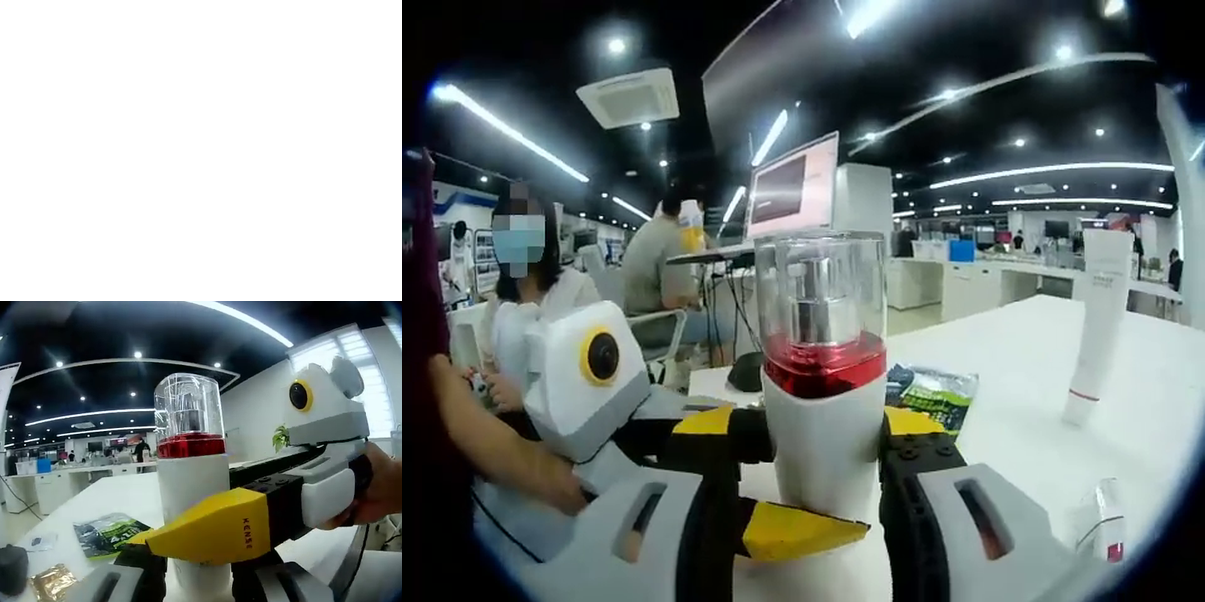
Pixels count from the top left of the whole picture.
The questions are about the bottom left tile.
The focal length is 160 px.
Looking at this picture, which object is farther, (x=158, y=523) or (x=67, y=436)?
(x=67, y=436)

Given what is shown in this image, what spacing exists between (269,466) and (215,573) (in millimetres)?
86

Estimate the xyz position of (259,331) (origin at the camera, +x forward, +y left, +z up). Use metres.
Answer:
(1.802, -0.949, 1.926)

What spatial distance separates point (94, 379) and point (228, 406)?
3.33 meters

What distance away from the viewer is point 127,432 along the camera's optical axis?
4.73 m

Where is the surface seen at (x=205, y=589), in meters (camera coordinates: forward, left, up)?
(0.075, -0.004, -0.094)

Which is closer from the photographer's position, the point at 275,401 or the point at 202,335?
the point at 202,335

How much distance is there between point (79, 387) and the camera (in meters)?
2.58

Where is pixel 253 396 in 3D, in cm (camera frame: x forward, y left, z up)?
(312.8, -113.7, 120.0)

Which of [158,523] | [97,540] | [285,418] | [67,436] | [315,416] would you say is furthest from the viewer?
[67,436]

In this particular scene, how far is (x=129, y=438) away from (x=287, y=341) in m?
4.83

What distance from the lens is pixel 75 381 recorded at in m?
2.33

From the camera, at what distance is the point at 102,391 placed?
309.0 cm

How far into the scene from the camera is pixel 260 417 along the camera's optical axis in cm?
294.0

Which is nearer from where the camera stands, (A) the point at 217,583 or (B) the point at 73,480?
(A) the point at 217,583

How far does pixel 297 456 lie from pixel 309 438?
0.02m

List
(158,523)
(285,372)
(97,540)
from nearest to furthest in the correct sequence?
1. (97,540)
2. (158,523)
3. (285,372)

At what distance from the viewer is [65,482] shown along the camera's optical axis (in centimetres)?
166.5

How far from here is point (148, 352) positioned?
219.0 cm

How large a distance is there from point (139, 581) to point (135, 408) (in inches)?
187.30

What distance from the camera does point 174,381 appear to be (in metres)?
0.07

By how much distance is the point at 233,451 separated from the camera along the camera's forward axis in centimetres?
353.0

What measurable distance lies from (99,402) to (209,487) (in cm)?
469.8
